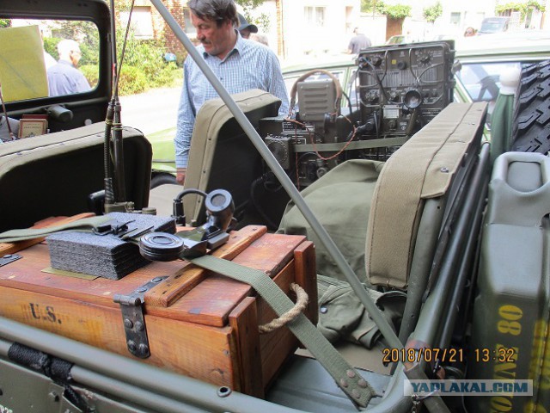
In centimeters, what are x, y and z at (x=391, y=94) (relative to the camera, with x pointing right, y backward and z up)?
(90, -371, 87)

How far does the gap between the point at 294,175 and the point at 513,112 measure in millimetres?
1457

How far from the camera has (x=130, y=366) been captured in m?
1.10

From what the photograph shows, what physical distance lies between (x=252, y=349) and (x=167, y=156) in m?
3.89

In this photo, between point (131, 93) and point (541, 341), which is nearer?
point (541, 341)

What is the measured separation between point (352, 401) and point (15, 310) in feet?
3.07

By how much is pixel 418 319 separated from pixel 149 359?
2.21 ft

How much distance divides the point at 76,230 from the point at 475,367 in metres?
1.16

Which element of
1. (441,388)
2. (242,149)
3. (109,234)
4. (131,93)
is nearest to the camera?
(441,388)

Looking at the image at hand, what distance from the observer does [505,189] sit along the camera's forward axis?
4.59 feet

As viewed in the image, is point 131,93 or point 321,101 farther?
point 131,93

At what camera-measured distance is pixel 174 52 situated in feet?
50.5

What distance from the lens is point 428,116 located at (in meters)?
3.63

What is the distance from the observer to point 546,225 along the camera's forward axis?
131cm

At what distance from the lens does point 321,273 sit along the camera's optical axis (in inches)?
89.4

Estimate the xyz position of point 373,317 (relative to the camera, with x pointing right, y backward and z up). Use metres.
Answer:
(0.22, -1.09, -0.25)

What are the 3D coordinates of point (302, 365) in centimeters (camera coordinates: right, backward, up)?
(8, -145, -48)

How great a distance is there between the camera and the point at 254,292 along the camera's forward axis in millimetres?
1179

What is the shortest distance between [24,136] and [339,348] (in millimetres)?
2103

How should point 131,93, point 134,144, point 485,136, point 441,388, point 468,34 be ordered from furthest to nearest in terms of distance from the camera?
1. point 131,93
2. point 468,34
3. point 485,136
4. point 134,144
5. point 441,388

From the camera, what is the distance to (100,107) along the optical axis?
3320 mm

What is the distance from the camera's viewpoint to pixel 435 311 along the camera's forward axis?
3.93 feet
